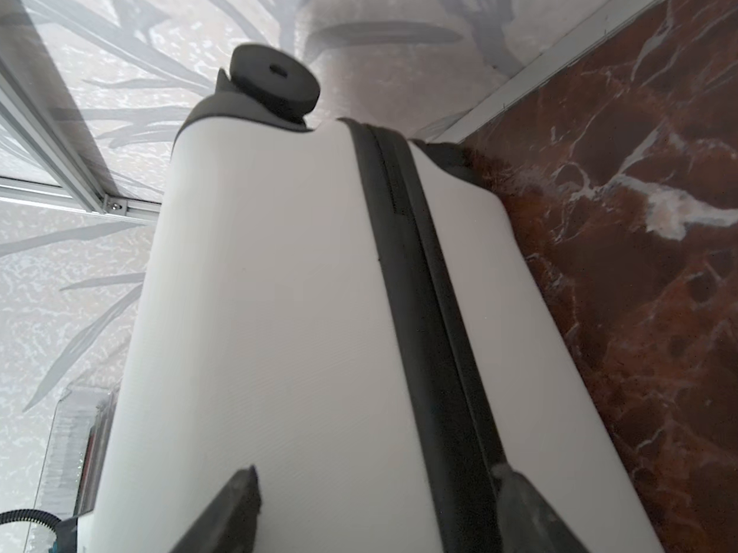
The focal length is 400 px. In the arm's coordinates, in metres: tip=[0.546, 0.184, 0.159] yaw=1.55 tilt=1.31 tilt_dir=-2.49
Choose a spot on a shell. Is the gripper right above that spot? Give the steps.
Shell: at (280, 304)
Going straight down, the gripper lands at: (737, 466)
Error right in the picture ≈ -0.040 m
Error up in the picture ≈ 0.052 m
Picture right, in the arm's axes = (cos(yaw), sin(yaw)) = (cos(1.55), sin(1.55)) = (0.021, 1.000)
Picture up, in the arm's axes = (-sin(yaw), cos(yaw)) = (-1.000, 0.021)
Move = error right × picture right + error up × picture up = -0.040 × (0.021, 1.000) + 0.052 × (-1.000, 0.021) = (-0.053, -0.039) m
New position = tip + move = (0.546, 0.184) + (-0.053, -0.039) = (0.493, 0.145) m
Distance to move = √((-0.053)² + (-0.039)²) = 0.066 m
Lined up (within 0.02 m)? 0.066 ≥ 0.02, so no
